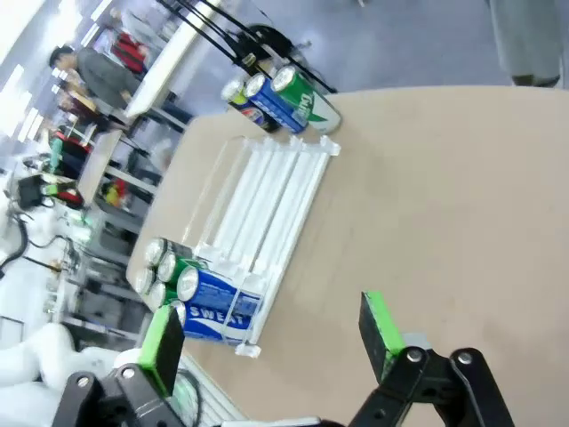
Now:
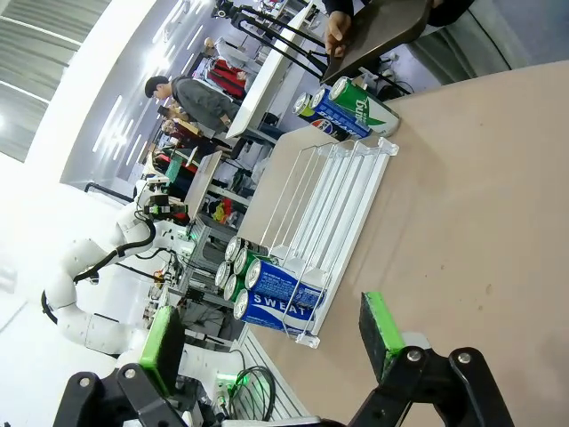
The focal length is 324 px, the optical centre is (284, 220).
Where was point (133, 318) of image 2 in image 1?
[35, 314]
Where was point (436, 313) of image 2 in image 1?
[396, 323]
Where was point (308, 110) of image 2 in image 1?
[242, 98]
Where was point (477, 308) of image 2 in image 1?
[440, 319]
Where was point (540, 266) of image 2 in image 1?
[502, 281]
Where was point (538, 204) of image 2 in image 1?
[499, 221]
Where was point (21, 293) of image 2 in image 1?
out of view
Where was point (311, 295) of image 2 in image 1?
[249, 303]
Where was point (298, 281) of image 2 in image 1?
[237, 290]
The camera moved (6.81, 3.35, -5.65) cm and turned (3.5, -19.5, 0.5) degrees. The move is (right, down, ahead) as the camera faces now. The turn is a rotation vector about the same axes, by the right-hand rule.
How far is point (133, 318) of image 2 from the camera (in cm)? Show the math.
In image 1: (35, 314)
Lens distortion: too large to triangulate
Depth by eye ≈ 285.7 cm
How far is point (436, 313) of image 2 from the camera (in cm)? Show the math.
In image 1: (396, 323)
Lens distortion: too large to triangulate
Depth by eye ≈ 34.9 cm
